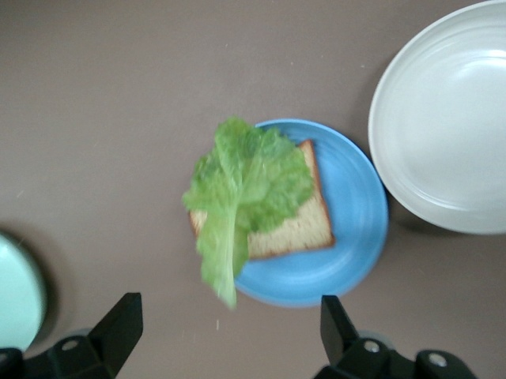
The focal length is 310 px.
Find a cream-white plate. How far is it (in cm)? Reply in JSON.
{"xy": [438, 114], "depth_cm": 28.8}
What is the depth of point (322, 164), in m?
0.321
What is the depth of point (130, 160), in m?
0.379
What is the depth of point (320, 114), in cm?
31.9
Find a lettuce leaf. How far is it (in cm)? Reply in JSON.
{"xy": [251, 183], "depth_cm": 29.5}
